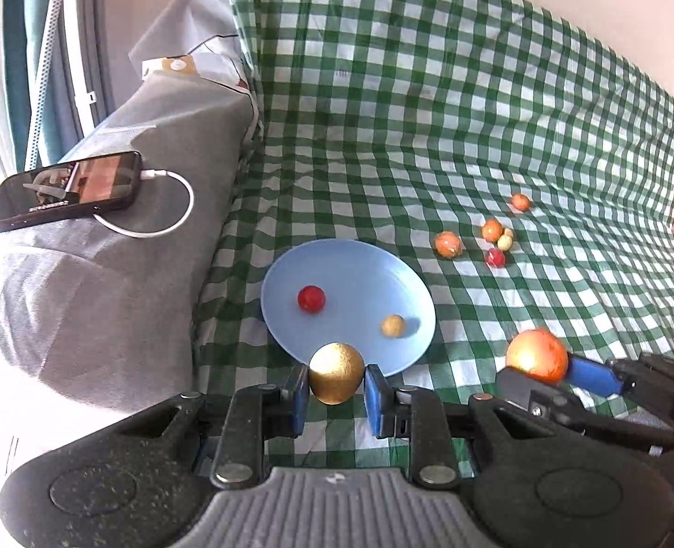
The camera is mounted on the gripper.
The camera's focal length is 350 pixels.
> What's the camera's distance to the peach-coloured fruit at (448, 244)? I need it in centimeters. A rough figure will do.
50 cm.
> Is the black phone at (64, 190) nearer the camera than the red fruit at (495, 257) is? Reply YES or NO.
YES
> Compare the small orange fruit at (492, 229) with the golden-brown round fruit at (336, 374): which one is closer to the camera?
The golden-brown round fruit.
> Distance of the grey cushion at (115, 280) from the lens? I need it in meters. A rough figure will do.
About 0.22 m.
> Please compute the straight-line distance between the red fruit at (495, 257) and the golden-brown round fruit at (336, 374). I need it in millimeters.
Just about 448 mm.
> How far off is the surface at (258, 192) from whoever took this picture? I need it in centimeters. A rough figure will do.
Estimated at 54 cm.
